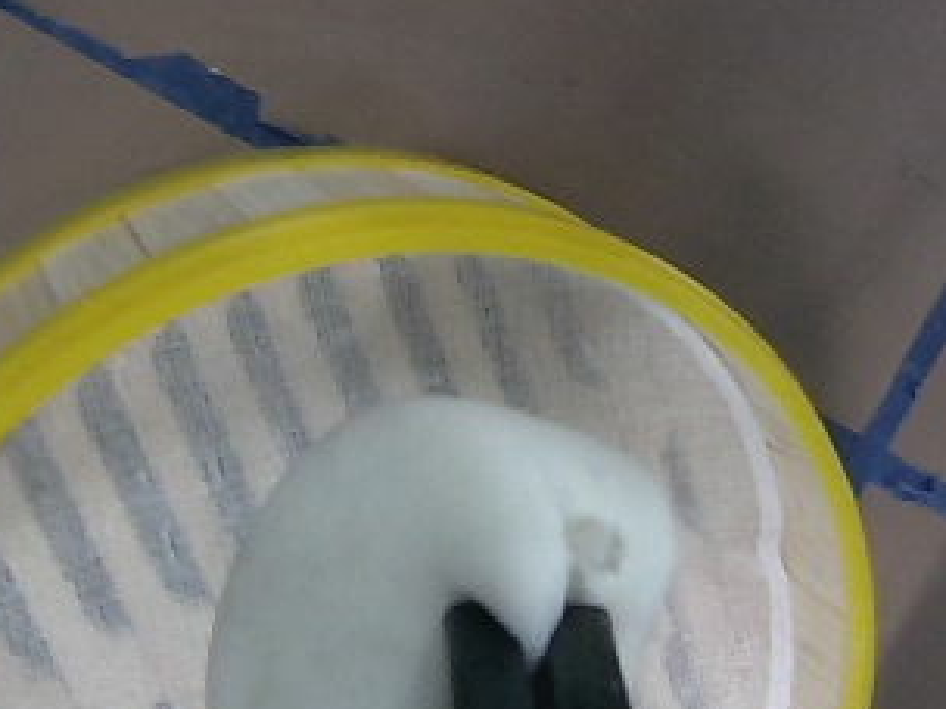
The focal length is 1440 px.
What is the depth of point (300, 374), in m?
0.244
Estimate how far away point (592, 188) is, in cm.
33.0
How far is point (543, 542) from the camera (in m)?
0.170
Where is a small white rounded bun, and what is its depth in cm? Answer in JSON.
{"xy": [443, 502], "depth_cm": 17.4}
